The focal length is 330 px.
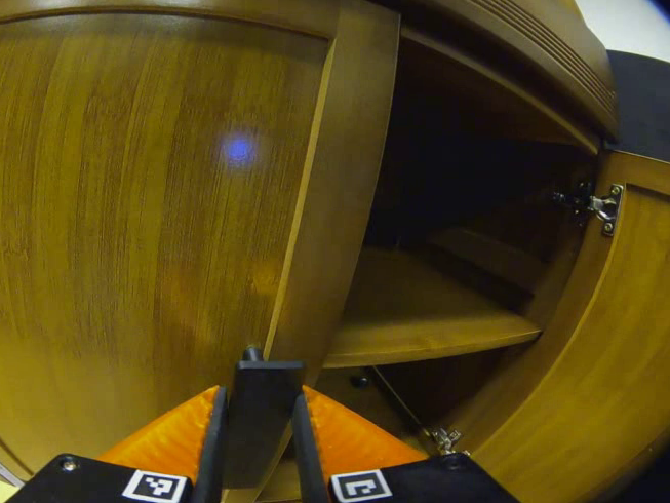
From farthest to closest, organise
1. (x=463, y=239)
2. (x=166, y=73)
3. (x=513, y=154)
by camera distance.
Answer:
1. (x=463, y=239)
2. (x=513, y=154)
3. (x=166, y=73)

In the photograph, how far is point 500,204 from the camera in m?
0.372

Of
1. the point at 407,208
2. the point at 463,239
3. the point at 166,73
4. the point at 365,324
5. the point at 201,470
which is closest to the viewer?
the point at 201,470

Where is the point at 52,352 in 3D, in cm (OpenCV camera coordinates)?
(-13.5, 6.1, 11.1)

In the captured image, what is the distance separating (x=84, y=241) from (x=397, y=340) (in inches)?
7.98

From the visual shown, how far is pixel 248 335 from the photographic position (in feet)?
0.498

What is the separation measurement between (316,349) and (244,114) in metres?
0.137

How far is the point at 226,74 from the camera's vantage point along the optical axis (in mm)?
104

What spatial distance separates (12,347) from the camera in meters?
0.100

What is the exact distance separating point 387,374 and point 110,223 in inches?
23.10

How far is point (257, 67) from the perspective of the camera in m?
0.108

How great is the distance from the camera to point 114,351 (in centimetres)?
12.5

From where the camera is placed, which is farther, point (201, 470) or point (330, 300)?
point (330, 300)

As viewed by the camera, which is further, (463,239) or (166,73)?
(463,239)

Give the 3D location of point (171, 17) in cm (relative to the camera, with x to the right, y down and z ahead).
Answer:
(-5.7, -10.4, 8.5)

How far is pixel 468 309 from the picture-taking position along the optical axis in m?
0.315

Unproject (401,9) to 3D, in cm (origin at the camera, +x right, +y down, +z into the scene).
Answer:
(4.3, -13.3, 11.9)

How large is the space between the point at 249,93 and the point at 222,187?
4.4cm

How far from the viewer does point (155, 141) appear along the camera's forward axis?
0.102m

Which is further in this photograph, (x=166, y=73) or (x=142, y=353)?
(x=142, y=353)

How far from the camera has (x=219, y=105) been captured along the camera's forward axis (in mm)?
107

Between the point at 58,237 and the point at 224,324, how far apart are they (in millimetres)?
87

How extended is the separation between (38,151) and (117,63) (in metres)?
0.051
